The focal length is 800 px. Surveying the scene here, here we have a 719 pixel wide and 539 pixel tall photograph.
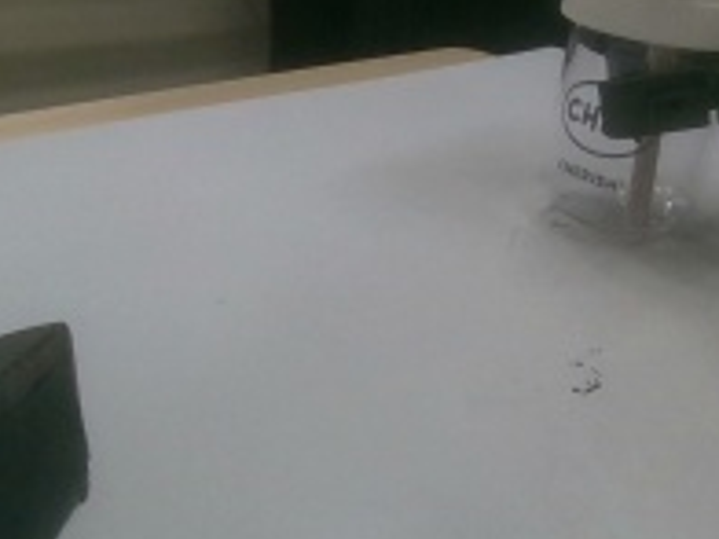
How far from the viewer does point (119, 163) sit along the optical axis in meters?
0.40

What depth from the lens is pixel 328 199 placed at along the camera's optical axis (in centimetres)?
37.9

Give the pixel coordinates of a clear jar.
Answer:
(603, 141)

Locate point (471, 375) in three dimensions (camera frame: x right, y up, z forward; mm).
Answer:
(37, -35, 262)

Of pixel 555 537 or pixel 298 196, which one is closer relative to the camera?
pixel 555 537

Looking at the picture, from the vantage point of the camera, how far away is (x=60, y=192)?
1.185 feet

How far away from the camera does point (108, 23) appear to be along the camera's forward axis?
1.73 m

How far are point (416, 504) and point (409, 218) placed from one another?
183 millimetres

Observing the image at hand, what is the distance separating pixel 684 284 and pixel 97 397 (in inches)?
9.36

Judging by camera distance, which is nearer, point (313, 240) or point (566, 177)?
point (313, 240)

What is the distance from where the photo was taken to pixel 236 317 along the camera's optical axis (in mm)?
281

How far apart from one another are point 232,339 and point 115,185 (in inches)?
5.60

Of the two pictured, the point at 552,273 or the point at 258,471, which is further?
the point at 552,273

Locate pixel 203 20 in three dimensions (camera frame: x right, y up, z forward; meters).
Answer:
(-0.364, 0.581, 1.887)

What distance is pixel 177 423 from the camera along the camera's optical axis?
0.749 feet

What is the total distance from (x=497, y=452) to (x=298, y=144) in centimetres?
25.6

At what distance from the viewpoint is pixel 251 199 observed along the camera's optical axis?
0.37 meters

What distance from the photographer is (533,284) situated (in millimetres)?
322
